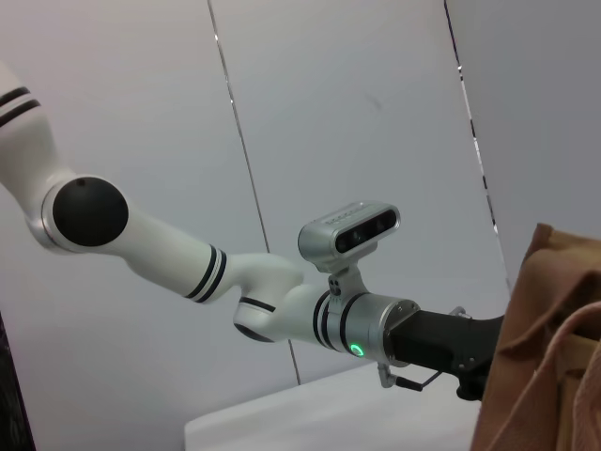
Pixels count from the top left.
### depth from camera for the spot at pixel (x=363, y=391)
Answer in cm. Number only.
85.1

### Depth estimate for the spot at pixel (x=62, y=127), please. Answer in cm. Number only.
85.9

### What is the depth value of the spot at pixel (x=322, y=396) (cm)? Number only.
87.2

